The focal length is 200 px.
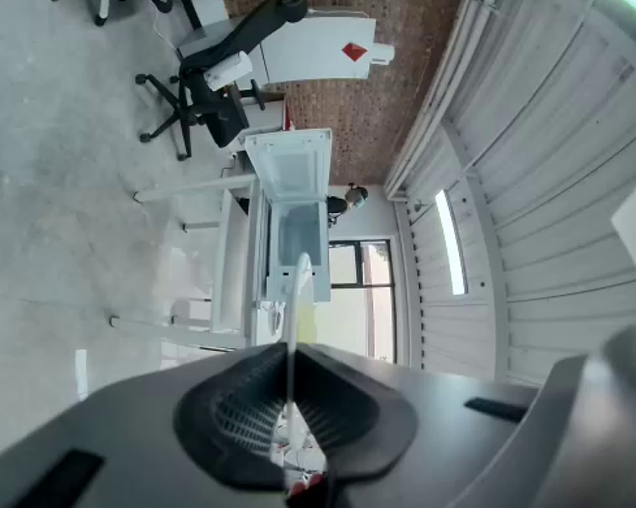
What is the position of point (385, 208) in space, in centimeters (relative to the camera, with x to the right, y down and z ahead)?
(132.7, -87.5, 373.9)

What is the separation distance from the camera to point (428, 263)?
3016 millimetres

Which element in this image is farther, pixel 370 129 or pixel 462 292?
pixel 370 129

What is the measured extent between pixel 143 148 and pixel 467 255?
3162 mm

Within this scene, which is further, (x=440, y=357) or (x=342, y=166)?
(x=342, y=166)

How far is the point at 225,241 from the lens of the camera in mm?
782

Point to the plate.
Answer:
(297, 302)

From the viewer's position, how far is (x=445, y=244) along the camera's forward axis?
2.56m

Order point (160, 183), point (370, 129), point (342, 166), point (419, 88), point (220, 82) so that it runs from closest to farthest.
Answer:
1. point (220, 82)
2. point (160, 183)
3. point (419, 88)
4. point (370, 129)
5. point (342, 166)

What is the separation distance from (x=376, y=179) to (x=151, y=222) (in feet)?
12.19

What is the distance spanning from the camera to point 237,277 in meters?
0.89

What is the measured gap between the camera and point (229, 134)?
3.255ft

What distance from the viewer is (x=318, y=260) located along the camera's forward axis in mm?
751

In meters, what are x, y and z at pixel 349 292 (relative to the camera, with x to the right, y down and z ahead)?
(0.583, 0.721, 3.622)

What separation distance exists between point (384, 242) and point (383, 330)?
1.67 metres

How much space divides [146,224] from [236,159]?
1545mm

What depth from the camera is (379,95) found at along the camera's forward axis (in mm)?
1970

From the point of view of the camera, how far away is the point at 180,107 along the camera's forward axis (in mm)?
850
